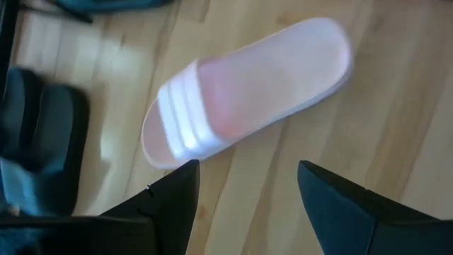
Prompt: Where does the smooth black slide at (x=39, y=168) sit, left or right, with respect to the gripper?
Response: left

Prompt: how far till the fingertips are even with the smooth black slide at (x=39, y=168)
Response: 203 mm

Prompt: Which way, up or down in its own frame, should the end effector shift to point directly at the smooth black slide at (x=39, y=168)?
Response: down

